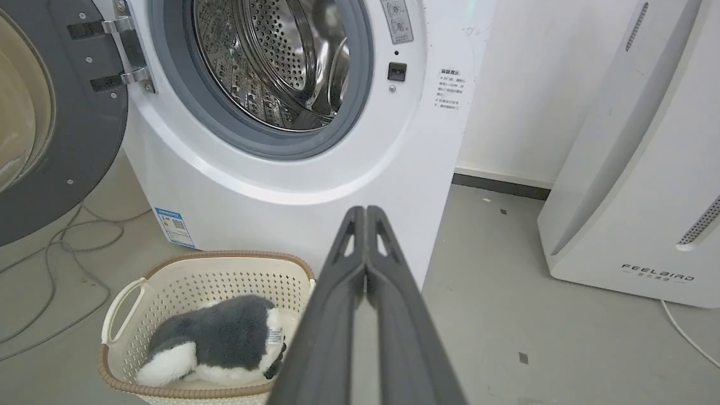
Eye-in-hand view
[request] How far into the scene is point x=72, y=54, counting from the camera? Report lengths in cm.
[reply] 40.3
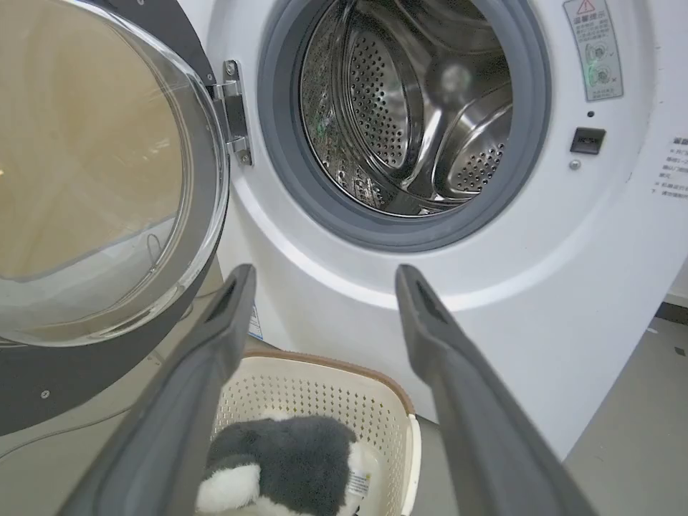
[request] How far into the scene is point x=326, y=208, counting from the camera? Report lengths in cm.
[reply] 50.1
